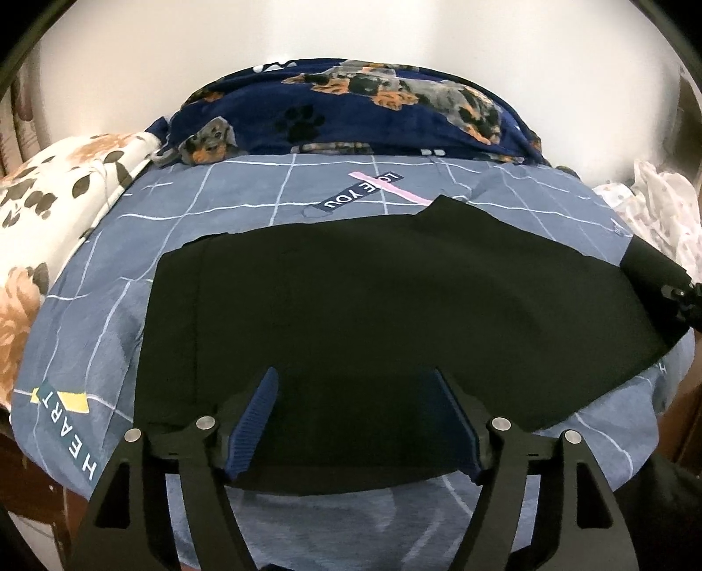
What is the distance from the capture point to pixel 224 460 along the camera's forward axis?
0.198ft

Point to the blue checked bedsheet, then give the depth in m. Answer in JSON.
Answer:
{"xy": [246, 206], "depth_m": 0.288}

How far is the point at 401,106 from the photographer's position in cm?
36.6

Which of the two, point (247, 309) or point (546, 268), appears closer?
point (247, 309)

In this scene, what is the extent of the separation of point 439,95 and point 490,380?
0.476 m

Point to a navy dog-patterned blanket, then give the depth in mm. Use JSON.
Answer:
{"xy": [351, 109], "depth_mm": 361}

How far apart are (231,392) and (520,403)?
0.587 ft

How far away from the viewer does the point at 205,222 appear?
0.267 metres

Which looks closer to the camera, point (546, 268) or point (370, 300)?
point (370, 300)

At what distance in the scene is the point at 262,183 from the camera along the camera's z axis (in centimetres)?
32.5

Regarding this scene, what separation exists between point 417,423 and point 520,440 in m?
0.075

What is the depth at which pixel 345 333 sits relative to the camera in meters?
0.161

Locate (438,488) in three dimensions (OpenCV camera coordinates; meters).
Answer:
(0.047, 0.105, 0.115)

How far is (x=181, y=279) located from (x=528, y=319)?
0.884ft

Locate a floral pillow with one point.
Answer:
(53, 184)

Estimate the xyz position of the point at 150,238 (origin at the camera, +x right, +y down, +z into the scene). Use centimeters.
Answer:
(-23.8, -6.9, 24.8)

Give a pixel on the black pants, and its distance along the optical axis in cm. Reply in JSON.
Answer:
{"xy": [373, 316], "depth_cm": 17.1}

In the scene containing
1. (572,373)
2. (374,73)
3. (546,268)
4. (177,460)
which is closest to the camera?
(177,460)

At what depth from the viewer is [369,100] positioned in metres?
0.361

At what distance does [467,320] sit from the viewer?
7.02 inches

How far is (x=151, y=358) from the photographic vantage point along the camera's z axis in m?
0.134
